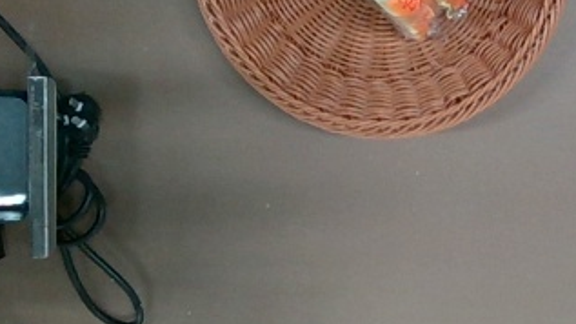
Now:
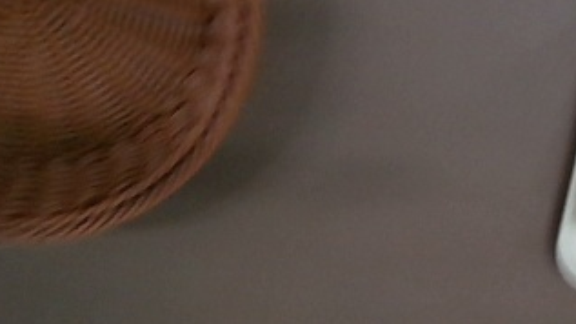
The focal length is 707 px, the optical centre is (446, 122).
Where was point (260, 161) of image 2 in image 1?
[559, 60]
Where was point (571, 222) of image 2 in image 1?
out of view
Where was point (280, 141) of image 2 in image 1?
[572, 43]
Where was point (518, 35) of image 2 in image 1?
out of view
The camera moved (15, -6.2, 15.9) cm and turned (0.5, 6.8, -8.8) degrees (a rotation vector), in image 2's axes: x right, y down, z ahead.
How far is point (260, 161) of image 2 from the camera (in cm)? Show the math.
Same point in image 1: (559, 60)
Lens distortion: small
Without the rotation = (559, 60) rotated by (-0.5, -6.8, 8.8) degrees = (482, 78)
Disparity in x = 482 − 260 = 222 px
Pixels from centre = 482 − 446 = 36 px
Depth = (focal length × move right − pixels from centre × move ahead) ÷ disparity = (707 × 15 − 36 × 15.9) ÷ 222 = (10605 − 572.4) ÷ 222 = 10032.6 ÷ 222 = 45.2 cm
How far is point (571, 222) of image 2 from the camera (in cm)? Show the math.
Same point in image 1: out of view, so can't triangulate
Estimated depth ≈ 47.6 cm
